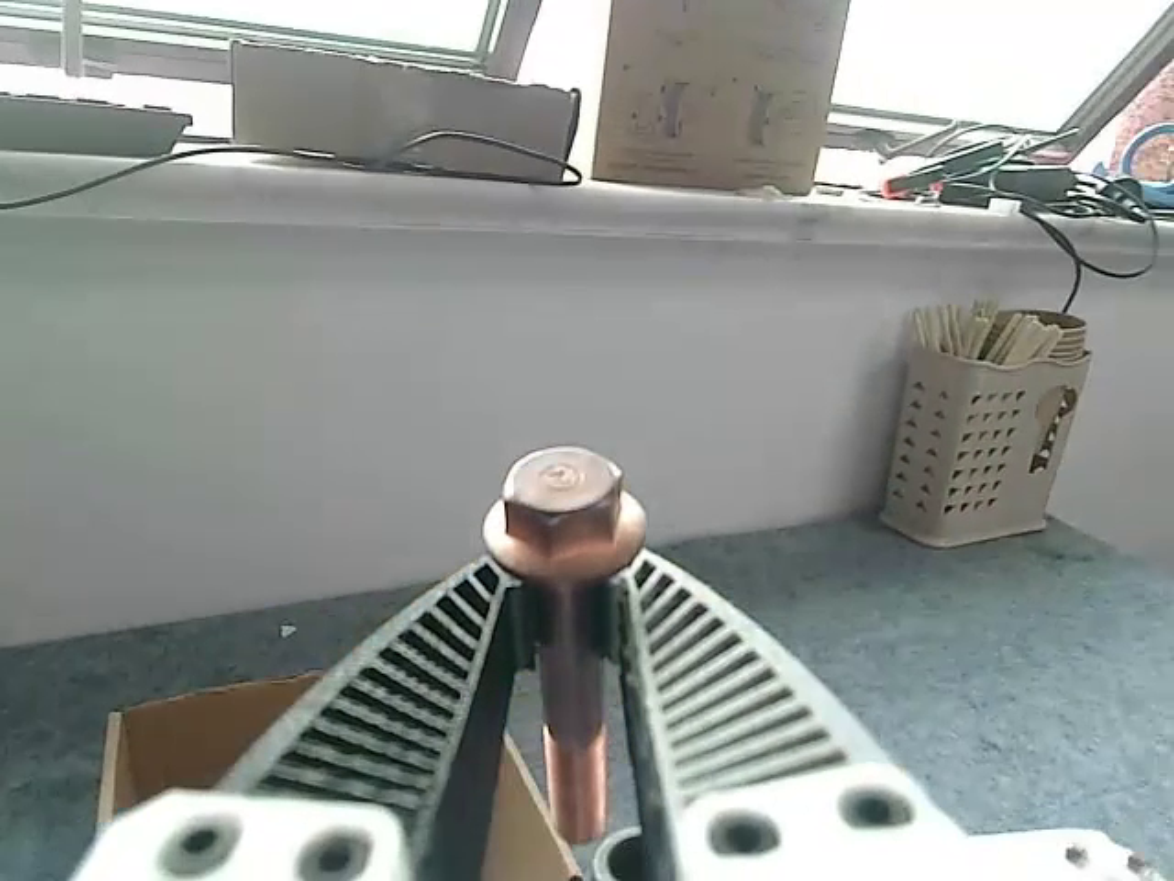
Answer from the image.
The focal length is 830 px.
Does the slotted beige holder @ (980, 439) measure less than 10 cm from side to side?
no

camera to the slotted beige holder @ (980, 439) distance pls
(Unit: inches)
About 25.4 in.

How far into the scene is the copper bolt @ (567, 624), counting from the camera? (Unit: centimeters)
The depth is 12.1 cm.

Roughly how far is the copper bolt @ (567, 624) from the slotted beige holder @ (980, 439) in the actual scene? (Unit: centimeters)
~60.8 cm

